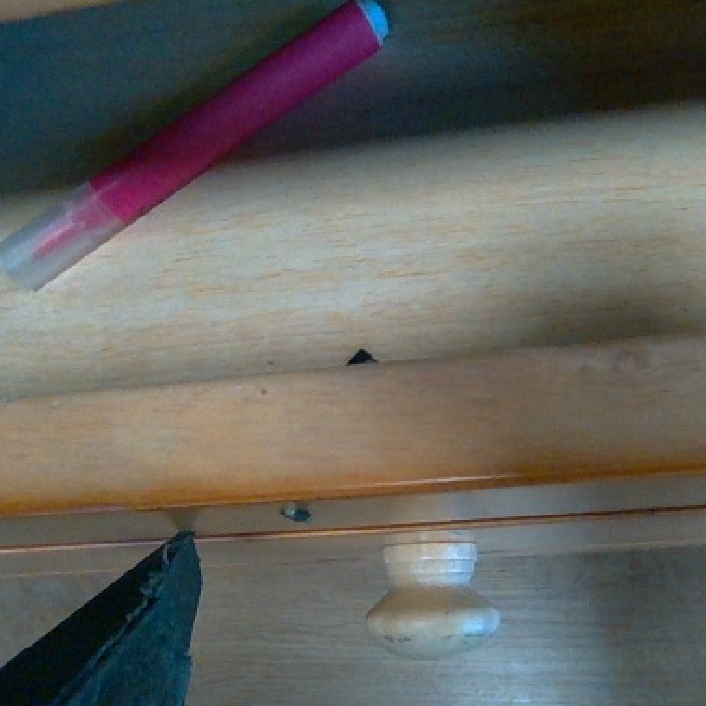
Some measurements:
How far forward of the tool tip is the pink marker, along the tool axis? -> I'd say 14.1 centimetres.
If you want to line up with the pink marker, is it a left or a right move? -> Left, no doubt.
